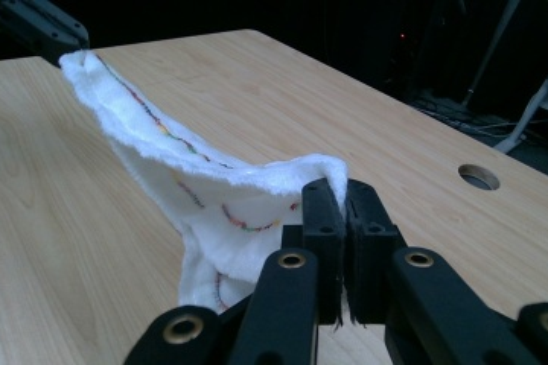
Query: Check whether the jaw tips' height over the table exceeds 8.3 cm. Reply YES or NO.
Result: YES
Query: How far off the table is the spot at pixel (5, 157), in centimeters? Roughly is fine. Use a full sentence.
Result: Relative to the table, the height of the spot at pixel (5, 157) is 0 cm.
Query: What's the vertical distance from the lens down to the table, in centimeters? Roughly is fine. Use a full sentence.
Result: The lens's height over the table is 22 cm.
